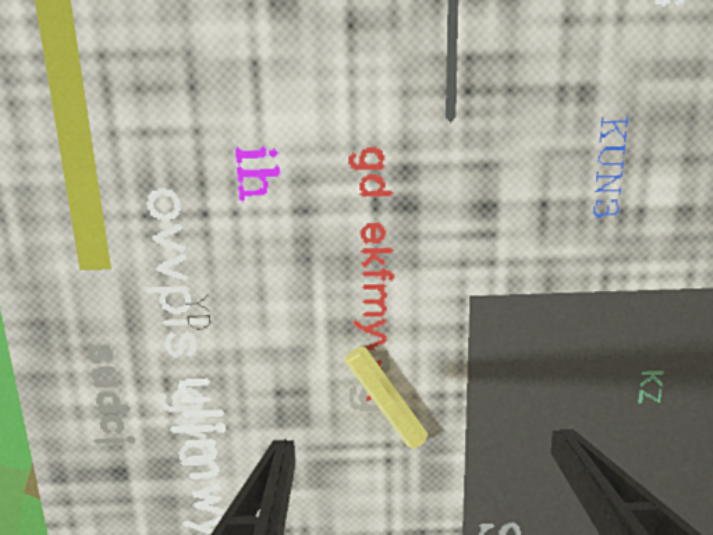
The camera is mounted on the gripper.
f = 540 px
> Is the gripper lined up with the spot at pixel (387, 153) to within 30 mm?
No
> Work out where to send the fingers, relative to themselves, to reach the spot at pixel (14, 254). (in millimeters) No need to be exact.
Left 102 mm / up 33 mm / forward 36 mm
> The driver bit sideways from the fingers: how far in millimeters? No need to be exact.
Left 6 mm
> Fingertips to the spot at pixel (177, 413): how far in millimeters? No need to be exact.
76 mm
